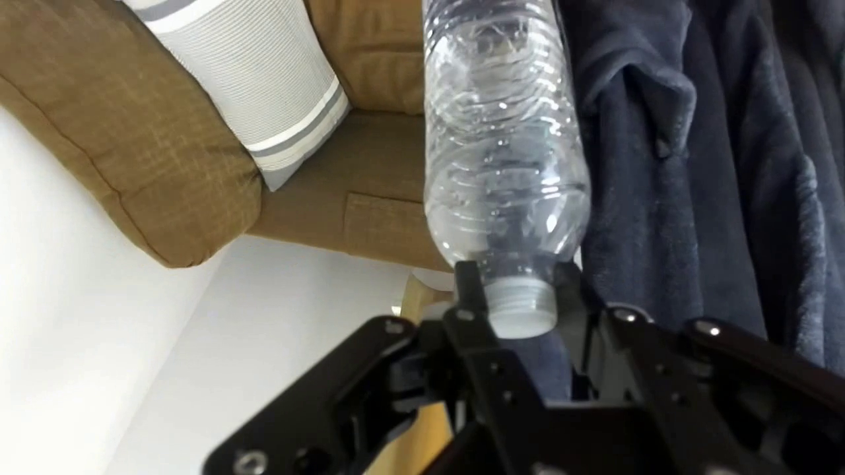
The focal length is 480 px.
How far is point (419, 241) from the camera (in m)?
1.168
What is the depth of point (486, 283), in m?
0.162
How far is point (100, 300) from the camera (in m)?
1.194
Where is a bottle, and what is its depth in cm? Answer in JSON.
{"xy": [506, 167], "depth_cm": 17.2}
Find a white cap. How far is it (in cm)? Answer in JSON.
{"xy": [520, 295], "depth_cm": 15.8}
